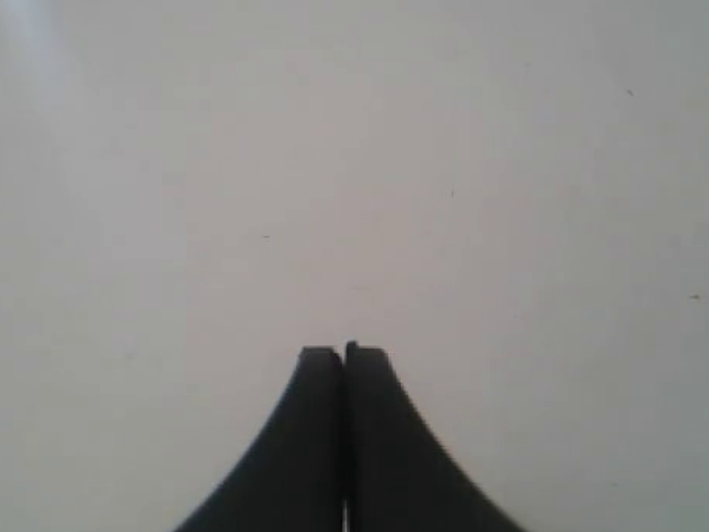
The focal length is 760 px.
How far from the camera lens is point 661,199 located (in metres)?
0.337

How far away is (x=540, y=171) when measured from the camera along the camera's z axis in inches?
13.93

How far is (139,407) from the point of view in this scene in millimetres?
274

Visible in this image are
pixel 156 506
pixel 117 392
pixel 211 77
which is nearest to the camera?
pixel 156 506

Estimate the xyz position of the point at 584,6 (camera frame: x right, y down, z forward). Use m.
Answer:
(0.139, -0.157, 0.454)

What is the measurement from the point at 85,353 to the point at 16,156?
144 mm

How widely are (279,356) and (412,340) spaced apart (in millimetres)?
50

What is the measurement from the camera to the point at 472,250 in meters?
0.320

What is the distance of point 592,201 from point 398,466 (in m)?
0.278

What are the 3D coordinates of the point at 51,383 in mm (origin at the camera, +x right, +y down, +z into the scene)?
(-112, 43, 283)

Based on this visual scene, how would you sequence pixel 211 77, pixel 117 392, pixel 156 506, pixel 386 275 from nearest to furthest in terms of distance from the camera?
pixel 156 506 < pixel 117 392 < pixel 386 275 < pixel 211 77

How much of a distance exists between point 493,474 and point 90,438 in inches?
5.36

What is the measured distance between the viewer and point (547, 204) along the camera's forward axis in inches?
13.30

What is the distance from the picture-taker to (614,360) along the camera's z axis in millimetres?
280

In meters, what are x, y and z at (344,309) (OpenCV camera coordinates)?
(-0.004, 0.017, 0.301)

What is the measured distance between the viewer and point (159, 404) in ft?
0.900

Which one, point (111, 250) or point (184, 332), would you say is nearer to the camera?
point (184, 332)

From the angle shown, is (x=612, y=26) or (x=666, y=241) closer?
(x=666, y=241)

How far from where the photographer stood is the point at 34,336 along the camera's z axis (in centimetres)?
29.8

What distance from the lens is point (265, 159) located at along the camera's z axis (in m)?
0.370

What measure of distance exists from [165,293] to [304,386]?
21.9 cm

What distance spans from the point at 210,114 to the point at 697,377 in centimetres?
26.1
